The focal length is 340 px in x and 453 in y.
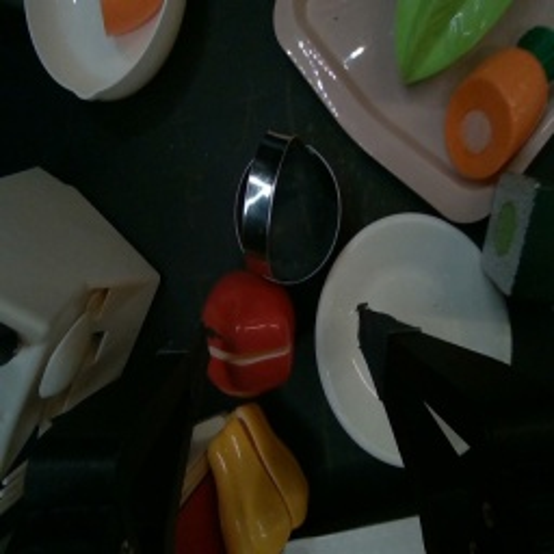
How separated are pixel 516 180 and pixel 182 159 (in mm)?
187

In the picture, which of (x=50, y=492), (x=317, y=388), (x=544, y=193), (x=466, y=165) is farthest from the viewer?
(x=317, y=388)

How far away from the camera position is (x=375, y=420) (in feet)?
0.592

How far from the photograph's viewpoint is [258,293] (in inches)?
7.00

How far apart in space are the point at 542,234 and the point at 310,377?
125 millimetres

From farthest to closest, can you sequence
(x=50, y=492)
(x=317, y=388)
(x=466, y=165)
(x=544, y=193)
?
(x=317, y=388) → (x=466, y=165) → (x=544, y=193) → (x=50, y=492)

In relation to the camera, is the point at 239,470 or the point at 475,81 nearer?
the point at 475,81

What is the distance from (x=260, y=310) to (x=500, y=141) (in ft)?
0.414

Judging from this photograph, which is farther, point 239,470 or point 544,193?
point 239,470

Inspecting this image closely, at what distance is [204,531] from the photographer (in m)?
0.176

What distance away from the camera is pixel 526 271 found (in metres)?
0.137

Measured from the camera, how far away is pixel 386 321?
0.421ft

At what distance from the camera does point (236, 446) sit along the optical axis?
187 millimetres

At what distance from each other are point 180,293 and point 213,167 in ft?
0.219

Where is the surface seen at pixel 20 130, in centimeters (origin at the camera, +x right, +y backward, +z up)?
(-20.1, -26.7, 8.9)

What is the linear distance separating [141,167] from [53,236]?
0.073 meters

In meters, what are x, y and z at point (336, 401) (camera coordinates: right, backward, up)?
(0.035, -0.178, -0.048)

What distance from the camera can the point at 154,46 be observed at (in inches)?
7.88

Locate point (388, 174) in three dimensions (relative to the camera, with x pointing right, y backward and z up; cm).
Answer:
(6.6, -18.9, 4.5)

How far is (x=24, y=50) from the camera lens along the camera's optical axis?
0.264m

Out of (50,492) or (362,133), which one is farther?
(362,133)

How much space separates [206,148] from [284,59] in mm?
64

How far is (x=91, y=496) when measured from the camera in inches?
2.74
